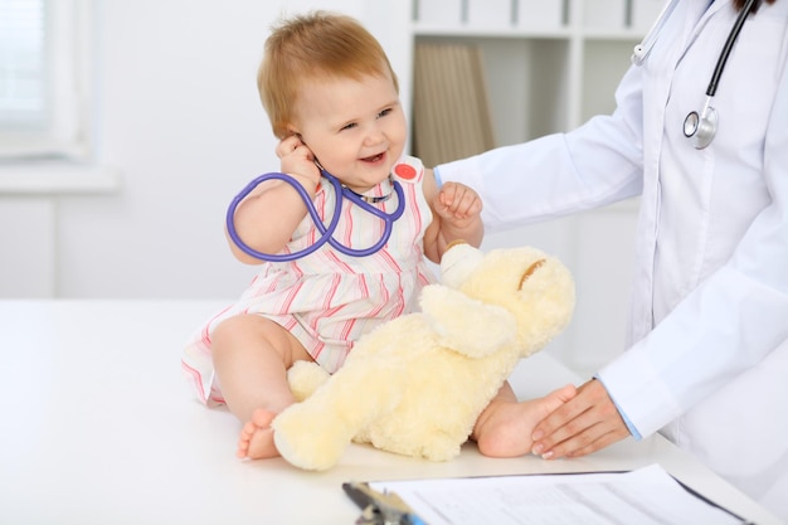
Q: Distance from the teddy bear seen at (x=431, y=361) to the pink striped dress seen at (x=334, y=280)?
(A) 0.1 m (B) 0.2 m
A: B
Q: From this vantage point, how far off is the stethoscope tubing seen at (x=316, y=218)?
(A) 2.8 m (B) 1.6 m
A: B
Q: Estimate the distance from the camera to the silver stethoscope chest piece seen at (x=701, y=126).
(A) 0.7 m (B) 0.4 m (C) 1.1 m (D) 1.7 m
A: D
